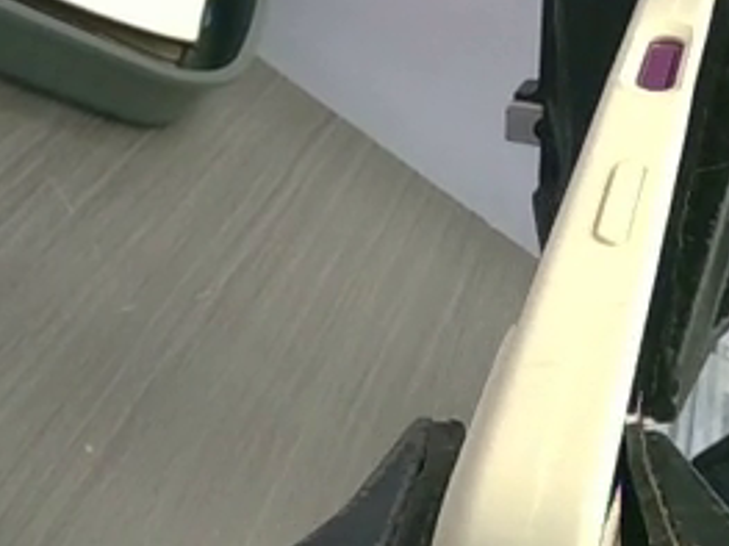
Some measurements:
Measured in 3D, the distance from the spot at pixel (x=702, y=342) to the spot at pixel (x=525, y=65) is 67.8 cm.
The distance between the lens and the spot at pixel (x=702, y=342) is 18.5 cm.
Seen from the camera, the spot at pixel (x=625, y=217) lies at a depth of 12.8 cm.
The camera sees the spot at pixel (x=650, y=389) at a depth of 17.2 cm.
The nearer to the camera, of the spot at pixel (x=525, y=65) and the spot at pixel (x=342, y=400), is the spot at pixel (x=342, y=400).
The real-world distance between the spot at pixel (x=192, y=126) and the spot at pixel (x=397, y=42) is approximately 19.3 cm.
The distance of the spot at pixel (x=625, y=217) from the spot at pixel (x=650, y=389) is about 5.3 cm.
